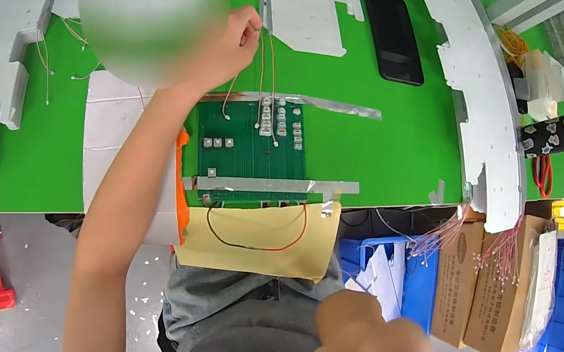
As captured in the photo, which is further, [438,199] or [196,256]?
[438,199]

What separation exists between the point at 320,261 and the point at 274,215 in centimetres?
10.1

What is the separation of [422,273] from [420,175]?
833 millimetres

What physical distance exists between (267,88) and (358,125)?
0.123 meters

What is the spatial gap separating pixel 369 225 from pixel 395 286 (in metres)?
0.286

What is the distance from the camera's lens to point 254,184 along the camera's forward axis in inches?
12.53

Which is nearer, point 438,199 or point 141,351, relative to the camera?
point 438,199

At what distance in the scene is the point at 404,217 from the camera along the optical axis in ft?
3.958

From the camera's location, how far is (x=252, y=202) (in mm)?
319

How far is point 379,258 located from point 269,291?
2.247ft

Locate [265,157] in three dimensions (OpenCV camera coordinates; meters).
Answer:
(-0.018, -0.020, 0.326)

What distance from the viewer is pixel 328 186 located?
342mm

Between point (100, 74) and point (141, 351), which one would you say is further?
point (141, 351)

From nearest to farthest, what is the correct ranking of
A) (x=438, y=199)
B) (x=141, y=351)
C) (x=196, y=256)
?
(x=196, y=256)
(x=438, y=199)
(x=141, y=351)

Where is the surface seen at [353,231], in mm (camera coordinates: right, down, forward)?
(278, 211, 1109)

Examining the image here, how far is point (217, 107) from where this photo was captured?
0.321 meters

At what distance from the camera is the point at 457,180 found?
396 millimetres

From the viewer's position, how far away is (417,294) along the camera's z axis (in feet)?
3.408

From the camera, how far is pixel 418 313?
1.032 metres

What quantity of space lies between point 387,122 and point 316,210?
0.509 ft

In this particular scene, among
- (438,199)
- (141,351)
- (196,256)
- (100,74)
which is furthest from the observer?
(141,351)

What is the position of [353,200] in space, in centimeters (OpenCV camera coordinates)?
(8.7, 2.9, 35.1)

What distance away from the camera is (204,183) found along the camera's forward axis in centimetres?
30.8
